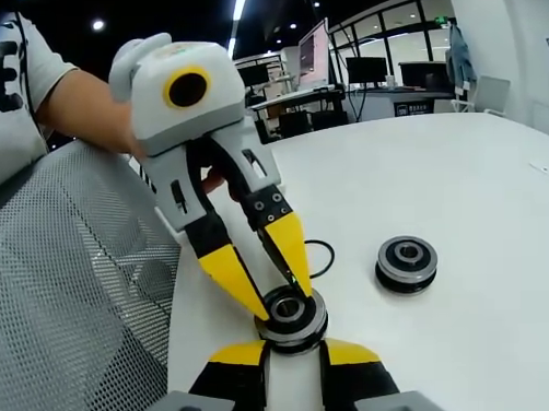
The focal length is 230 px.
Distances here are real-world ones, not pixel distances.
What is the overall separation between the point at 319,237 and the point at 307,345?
0.355 feet

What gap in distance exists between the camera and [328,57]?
1.939ft

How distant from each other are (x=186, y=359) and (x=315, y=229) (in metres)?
0.16

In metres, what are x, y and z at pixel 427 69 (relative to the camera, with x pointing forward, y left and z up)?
(1.977, -1.756, 1.705)

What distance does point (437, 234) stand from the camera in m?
0.16

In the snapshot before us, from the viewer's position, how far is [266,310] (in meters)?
0.12

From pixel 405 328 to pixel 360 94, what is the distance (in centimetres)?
234.2

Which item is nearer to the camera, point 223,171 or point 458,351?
point 458,351

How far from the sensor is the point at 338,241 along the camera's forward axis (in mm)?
190

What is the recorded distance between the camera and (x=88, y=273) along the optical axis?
0.14 metres

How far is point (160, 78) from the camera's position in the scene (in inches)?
4.06

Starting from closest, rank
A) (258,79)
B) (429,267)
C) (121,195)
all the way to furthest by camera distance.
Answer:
(429,267) < (121,195) < (258,79)

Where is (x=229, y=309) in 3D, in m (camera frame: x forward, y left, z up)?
(0.153, 0.033, -0.074)

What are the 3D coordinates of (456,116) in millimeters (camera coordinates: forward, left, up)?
(584, -622, 338)

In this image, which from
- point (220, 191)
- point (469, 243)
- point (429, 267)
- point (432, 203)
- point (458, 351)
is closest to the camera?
point (458, 351)

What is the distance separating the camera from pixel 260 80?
2.98 m

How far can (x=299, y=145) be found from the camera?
1.664ft

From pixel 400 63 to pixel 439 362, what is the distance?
355.3 cm

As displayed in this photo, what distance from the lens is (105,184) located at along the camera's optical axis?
21.1 cm

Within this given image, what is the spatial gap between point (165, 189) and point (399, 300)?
0.537ft

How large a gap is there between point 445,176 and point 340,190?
0.488 feet

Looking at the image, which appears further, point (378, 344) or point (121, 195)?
point (121, 195)
